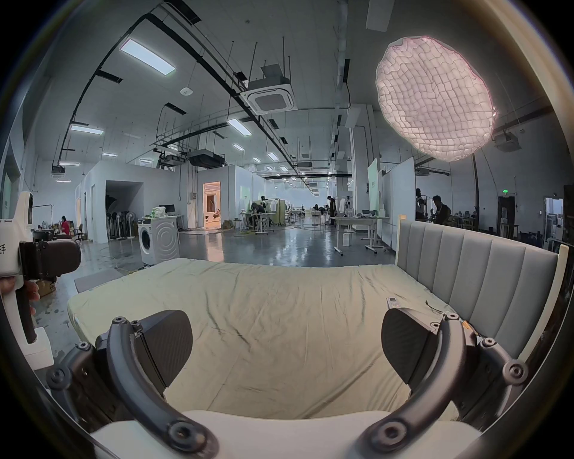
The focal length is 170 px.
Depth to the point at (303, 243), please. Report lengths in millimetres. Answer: 4515mm
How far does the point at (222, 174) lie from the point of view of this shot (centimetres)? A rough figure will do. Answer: 759cm
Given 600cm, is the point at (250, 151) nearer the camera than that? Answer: No
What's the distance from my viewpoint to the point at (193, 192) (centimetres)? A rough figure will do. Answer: 769cm
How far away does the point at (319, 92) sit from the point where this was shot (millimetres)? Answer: 4769mm
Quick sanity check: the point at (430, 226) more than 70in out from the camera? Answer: No
